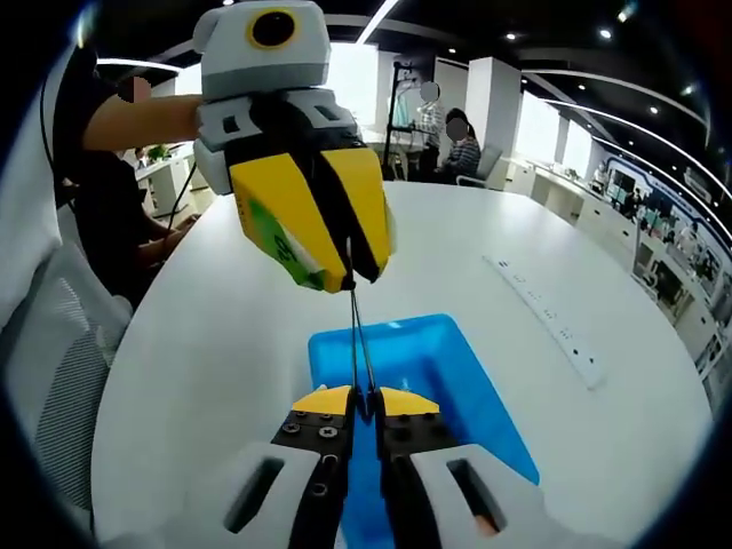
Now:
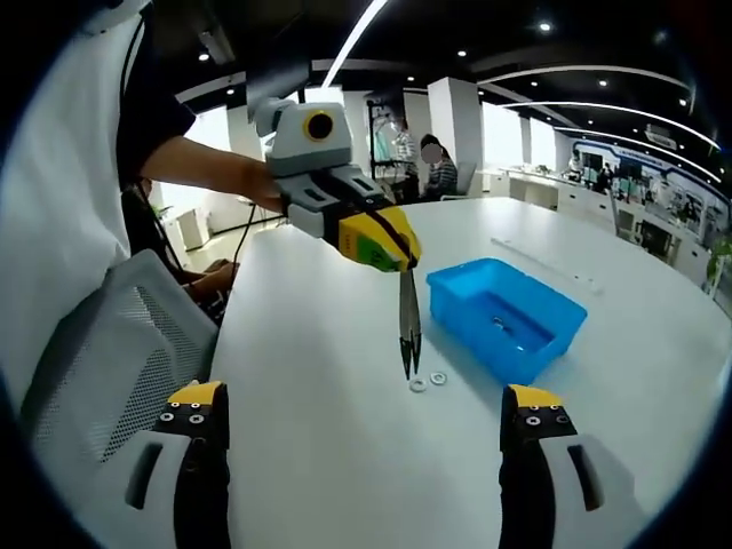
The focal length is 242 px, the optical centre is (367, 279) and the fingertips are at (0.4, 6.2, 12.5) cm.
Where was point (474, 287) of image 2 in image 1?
[408, 351]
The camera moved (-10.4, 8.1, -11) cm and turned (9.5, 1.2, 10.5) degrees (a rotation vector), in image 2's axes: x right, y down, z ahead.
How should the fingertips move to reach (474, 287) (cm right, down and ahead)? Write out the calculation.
Match in image 1: (408, 351)
Lens distortion: small
Corrected for the turn = (408, 351) rotated by (-9.5, -1.2, -10.5) degrees = (422, 388)
Shift in y = 388 − 287 = 101 px
Pixels from centre = 388 − 279 = 109 px
Depth = (focal length × move down − pixels from centre × move ahead) ÷ shift = (242 × 8.1 − 109 × (-11)) ÷ 101 = (1960.2 − (-1199)) ÷ 101 = 3159.2 ÷ 101 = 31.3 cm
Right of the camera ≈ 14.8 cm
Down from the camera ≈ 1.1 cm
From the fingertips = (right, down, depth) − fingertips = (14.8, 1.1, 31.3) − (0.4, 6.2, 12.5) = (14.4, -5.1, 18.8) cm
Between the fingers? no
